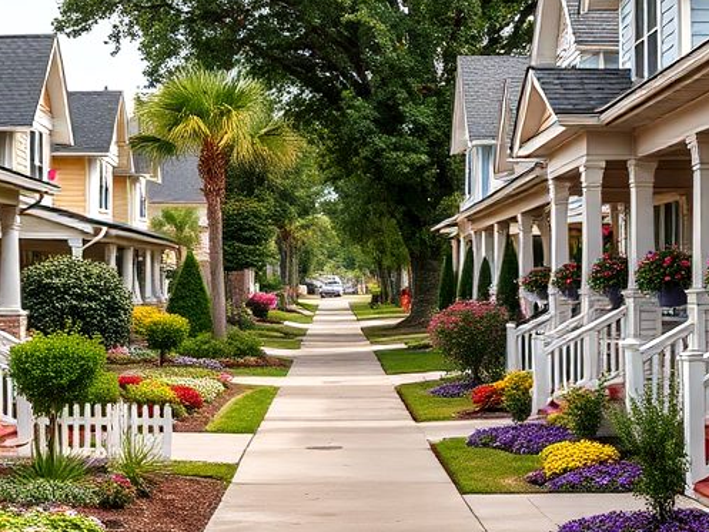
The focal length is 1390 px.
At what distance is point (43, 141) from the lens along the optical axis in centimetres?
3792

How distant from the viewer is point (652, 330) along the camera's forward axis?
18.1m

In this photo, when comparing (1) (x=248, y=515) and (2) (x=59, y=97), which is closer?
(1) (x=248, y=515)

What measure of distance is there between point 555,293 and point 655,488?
11815mm

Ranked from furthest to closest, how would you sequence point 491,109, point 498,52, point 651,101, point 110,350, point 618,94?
1. point 498,52
2. point 491,109
3. point 110,350
4. point 618,94
5. point 651,101

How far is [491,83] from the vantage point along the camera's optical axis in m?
43.4

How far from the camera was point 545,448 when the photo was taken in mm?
16187

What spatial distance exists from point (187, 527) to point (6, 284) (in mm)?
11425

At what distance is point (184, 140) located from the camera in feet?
120

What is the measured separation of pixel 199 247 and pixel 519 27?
32713mm

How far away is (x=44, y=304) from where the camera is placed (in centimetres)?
3146

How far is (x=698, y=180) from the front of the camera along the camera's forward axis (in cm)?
1536

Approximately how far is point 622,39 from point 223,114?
51.7 ft

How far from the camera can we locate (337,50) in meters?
48.0

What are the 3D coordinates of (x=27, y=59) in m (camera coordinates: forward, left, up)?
(37.03, 8.73, 5.53)

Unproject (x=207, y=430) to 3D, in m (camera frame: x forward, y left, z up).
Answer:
(20.87, 2.20, -2.45)

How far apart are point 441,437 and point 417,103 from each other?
27.1 metres

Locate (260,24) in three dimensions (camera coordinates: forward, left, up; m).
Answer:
(46.53, 3.16, 8.08)

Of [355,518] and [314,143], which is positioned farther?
[314,143]

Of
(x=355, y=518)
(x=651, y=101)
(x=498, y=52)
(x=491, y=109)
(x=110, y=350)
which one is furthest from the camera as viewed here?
(x=498, y=52)

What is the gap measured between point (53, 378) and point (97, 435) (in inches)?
67.5

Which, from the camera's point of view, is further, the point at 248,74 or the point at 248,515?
the point at 248,74

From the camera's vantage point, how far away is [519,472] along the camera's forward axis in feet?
51.7
